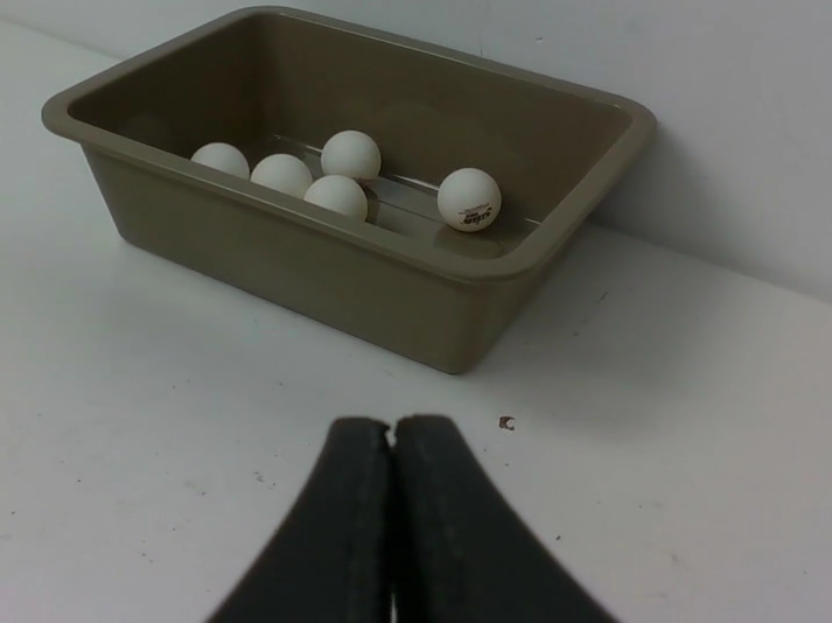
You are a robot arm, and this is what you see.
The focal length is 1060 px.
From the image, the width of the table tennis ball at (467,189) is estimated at 40 millimetres.
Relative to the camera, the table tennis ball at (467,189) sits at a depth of 661 millimetres.
